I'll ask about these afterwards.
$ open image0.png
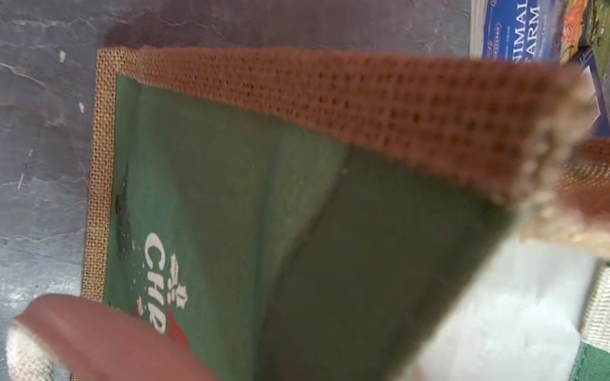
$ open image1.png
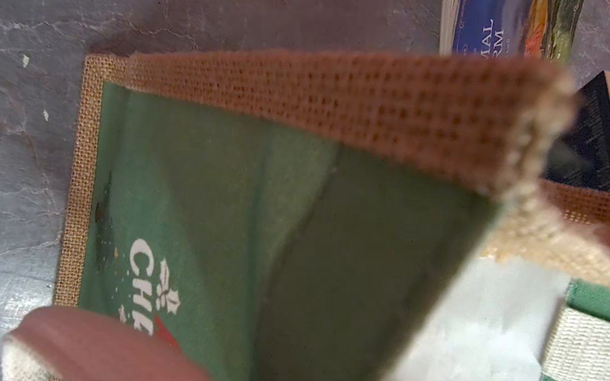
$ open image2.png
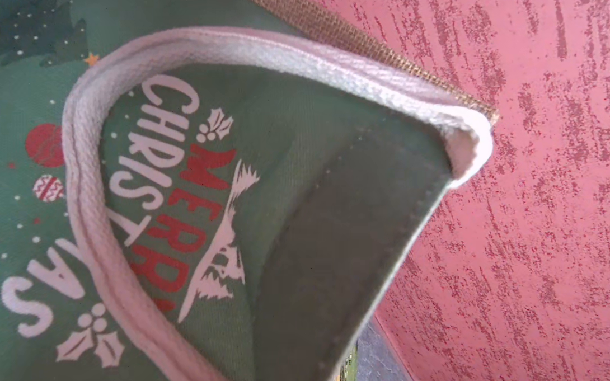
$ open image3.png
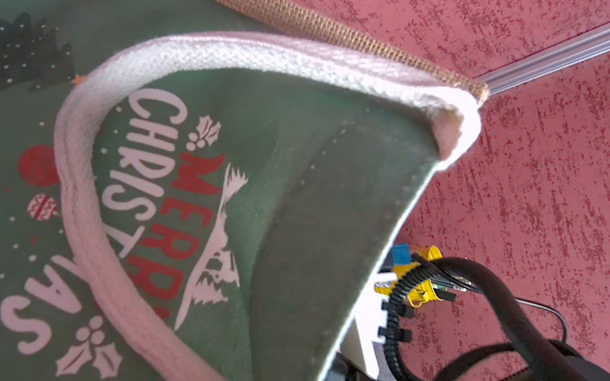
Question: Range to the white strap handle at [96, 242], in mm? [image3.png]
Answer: about 133 mm

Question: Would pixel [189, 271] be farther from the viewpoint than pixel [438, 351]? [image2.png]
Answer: no

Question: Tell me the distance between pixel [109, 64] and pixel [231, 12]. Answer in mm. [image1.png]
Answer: about 91 mm

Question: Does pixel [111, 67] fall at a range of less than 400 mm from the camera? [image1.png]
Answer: yes

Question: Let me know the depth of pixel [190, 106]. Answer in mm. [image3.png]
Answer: about 166 mm

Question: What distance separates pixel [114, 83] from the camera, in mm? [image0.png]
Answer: about 219 mm

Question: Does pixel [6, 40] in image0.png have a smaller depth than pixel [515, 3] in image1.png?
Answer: yes

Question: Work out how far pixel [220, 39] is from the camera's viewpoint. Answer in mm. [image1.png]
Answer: about 264 mm

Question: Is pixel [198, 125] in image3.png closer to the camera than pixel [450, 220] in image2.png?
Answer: yes

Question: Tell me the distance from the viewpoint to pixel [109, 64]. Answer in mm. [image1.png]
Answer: about 221 mm

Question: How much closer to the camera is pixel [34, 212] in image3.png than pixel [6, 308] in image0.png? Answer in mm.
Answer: 82 mm

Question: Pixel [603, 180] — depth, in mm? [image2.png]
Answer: about 492 mm

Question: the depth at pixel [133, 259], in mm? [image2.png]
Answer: about 133 mm

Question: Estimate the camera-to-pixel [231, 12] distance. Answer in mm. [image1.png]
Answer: about 265 mm

